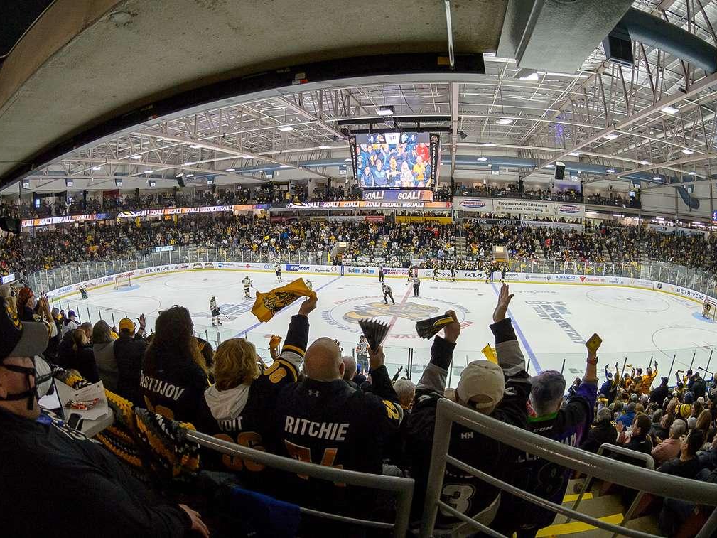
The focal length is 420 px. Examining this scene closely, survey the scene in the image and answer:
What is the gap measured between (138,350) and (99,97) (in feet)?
8.81

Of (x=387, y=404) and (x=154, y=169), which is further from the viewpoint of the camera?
(x=154, y=169)

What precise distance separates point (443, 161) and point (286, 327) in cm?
2087

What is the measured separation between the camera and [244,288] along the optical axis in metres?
21.6

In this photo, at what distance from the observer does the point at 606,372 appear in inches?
383

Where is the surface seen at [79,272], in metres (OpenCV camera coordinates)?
(-15.31, 0.19, 23.01)

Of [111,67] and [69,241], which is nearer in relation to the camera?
[111,67]

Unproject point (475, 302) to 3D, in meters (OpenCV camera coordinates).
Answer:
(5.67, 1.61, 20.12)

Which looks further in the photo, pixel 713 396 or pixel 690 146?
pixel 690 146

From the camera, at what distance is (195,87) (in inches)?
167

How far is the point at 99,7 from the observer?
262 cm

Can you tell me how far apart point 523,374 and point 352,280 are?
23.6 meters

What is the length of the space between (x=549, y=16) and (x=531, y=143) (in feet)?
93.7

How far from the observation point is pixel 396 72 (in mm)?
3469

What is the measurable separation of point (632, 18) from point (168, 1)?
152 inches

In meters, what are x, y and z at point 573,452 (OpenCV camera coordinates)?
(0.66, 0.56, 1.28)

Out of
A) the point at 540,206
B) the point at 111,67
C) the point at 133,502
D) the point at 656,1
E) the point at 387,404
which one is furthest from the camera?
the point at 540,206

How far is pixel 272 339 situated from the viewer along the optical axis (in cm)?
579

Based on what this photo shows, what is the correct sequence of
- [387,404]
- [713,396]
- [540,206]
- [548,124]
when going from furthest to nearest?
[540,206] → [548,124] → [713,396] → [387,404]

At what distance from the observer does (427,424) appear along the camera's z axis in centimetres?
201

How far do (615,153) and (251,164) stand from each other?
27760 mm

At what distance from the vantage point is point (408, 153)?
1469 cm

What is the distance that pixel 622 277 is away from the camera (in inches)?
962
